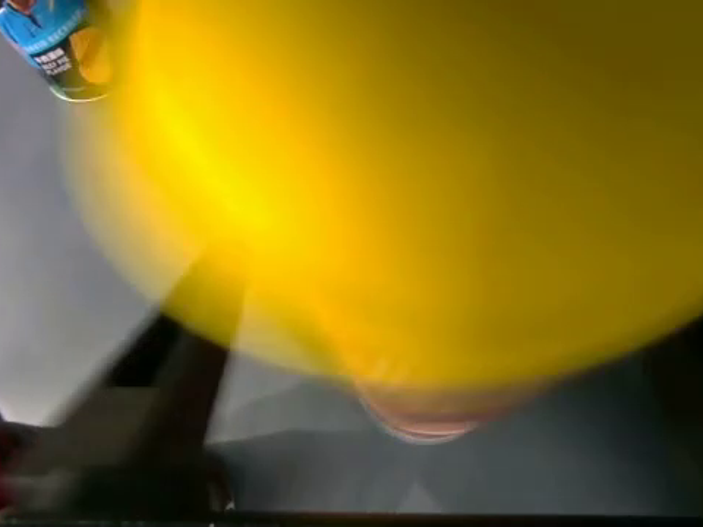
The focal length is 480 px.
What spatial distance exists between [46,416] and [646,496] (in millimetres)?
289

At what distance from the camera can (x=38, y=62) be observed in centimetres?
31.5

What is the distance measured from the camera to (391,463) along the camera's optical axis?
0.23 meters

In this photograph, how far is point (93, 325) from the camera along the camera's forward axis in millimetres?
282

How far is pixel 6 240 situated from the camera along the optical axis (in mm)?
318

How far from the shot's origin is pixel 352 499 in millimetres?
221

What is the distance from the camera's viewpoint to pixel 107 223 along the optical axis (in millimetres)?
314

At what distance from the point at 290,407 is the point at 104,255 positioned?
15.1 centimetres

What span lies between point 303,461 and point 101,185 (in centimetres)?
22.2

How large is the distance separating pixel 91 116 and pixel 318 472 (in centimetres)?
29.2

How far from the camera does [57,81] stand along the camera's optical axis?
33.0 centimetres

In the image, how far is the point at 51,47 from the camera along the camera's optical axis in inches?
12.00

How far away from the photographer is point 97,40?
1.040 feet

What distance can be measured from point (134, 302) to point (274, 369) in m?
0.09

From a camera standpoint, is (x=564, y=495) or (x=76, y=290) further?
(x=76, y=290)

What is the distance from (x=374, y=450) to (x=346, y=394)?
0.097 feet

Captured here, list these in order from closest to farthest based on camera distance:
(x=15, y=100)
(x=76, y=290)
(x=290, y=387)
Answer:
(x=290, y=387) → (x=76, y=290) → (x=15, y=100)

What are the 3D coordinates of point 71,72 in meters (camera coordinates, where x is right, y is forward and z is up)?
(-0.175, 0.324, 0.120)

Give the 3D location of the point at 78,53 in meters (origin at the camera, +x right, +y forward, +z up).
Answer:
(-0.166, 0.314, 0.128)

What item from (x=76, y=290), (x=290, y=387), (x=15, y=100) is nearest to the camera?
(x=290, y=387)

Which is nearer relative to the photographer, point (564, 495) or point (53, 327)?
point (564, 495)

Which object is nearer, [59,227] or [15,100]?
[59,227]

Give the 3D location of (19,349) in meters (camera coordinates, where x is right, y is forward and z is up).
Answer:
(-0.179, 0.282, -0.047)
